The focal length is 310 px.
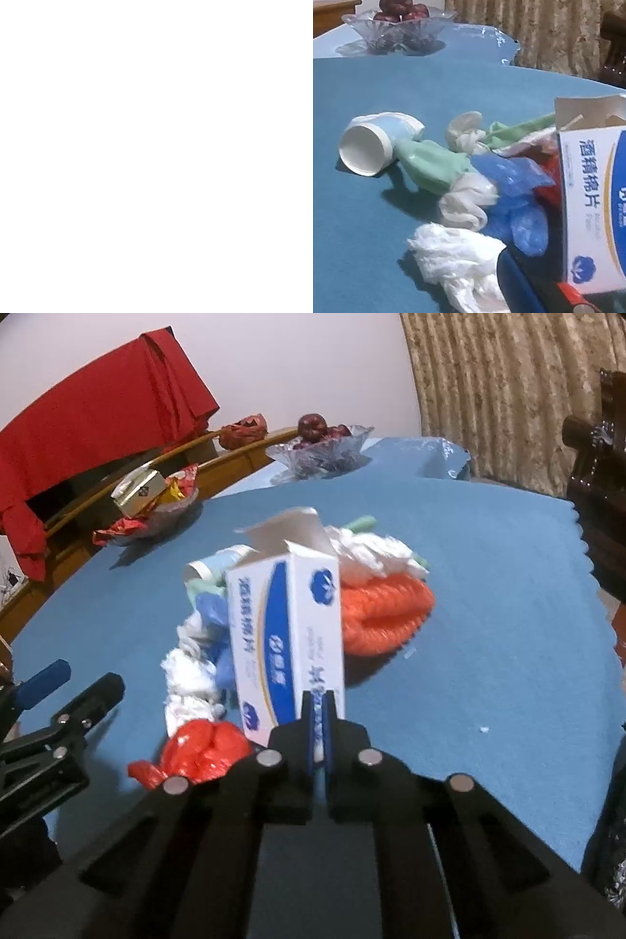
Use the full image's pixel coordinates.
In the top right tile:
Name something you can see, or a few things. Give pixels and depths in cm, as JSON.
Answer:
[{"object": "paper cup", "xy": [371, 145], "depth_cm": 27.4}, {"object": "green bag", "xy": [433, 165], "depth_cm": 22.1}]

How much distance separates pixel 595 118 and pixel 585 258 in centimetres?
8.9

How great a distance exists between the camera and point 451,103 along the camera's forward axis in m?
0.431

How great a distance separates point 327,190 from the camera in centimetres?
25.9

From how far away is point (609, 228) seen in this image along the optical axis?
0.177 m

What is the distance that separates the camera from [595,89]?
0.520 metres

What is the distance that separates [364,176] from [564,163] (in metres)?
0.187

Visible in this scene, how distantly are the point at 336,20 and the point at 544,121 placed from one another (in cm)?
134.8

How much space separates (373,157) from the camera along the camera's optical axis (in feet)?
0.912

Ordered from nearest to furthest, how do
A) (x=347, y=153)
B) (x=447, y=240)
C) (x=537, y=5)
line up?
(x=447, y=240) < (x=347, y=153) < (x=537, y=5)

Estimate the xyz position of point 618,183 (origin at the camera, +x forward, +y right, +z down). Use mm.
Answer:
(173, 93, 15)

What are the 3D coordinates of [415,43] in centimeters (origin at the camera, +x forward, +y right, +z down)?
(64.7, -11.1, -25.4)

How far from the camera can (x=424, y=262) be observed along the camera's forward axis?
0.588 ft

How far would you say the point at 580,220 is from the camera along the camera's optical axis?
182mm

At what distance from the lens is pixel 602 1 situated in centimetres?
178.2

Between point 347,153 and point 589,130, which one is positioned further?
point 347,153

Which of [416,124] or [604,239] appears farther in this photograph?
[416,124]

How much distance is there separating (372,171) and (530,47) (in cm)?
219.0
